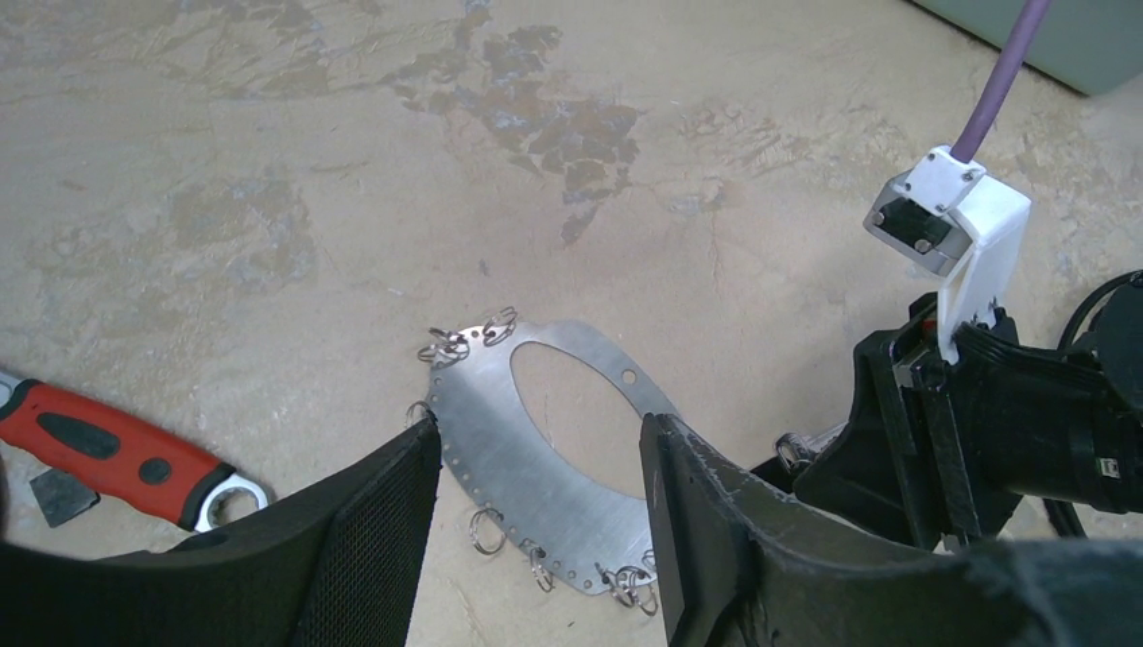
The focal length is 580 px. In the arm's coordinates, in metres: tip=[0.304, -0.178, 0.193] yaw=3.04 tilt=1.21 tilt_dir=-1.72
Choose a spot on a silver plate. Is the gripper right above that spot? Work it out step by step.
Silver plate: pixel (565, 512)
Where the gripper would land: (522, 491)
Error right in the picture ≈ 0.024 m
Error up in the picture ≈ -0.011 m
Picture right, in the arm's axes = (cos(yaw), sin(yaw)) = (cos(3.04), sin(3.04)) = (-0.995, 0.101)
Picture up, in the arm's axes = (-sin(yaw), cos(yaw)) = (-0.101, -0.995)
Move = error right × picture right + error up × picture up = 0.024 × (-0.995, 0.101) + (-0.011) × (-0.101, -0.995) = (-0.023, 0.013) m
New position = tip + move = (0.304, -0.178) + (-0.023, 0.013) = (0.281, -0.165) m
Length of the move = √((-0.023)² + 0.013²) = 0.026 m
Lined up (within 0.02 m)? 0.026 ≥ 0.02, so no
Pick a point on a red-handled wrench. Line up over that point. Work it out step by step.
Red-handled wrench: pixel (140, 465)
Where the gripper would land: (522, 491)
Error right in the picture ≈ -0.184 m
Error up in the picture ≈ 0.007 m
Picture right, in the arm's axes = (cos(yaw), sin(yaw)) = (cos(3.04), sin(3.04)) = (-0.995, 0.101)
Picture up, in the arm's axes = (-sin(yaw), cos(yaw)) = (-0.101, -0.995)
Move = error right × picture right + error up × picture up = -0.184 × (-0.995, 0.101) + 0.007 × (-0.101, -0.995) = (0.182, -0.026) m
New position = tip + move = (0.304, -0.178) + (0.182, -0.026) = (0.486, -0.204) m
Length of the move = √(0.182² + (-0.026)²) = 0.184 m
Lined up already (within 0.02 m)? 0.184 ≥ 0.02, so no
